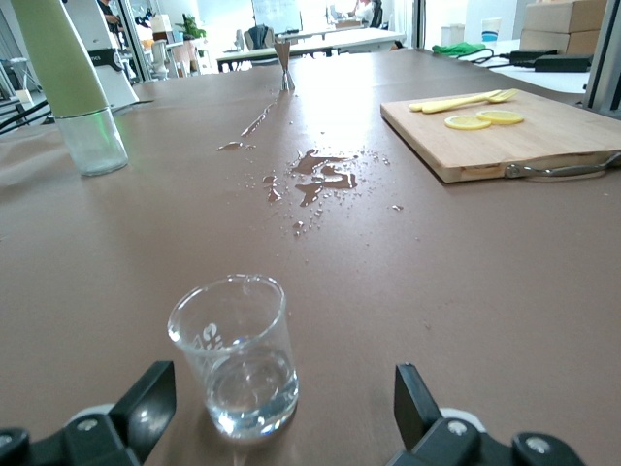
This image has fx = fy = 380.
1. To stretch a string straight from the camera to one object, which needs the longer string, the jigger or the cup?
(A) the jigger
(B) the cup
A
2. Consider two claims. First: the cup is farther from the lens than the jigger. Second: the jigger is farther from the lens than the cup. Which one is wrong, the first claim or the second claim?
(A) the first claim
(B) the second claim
A
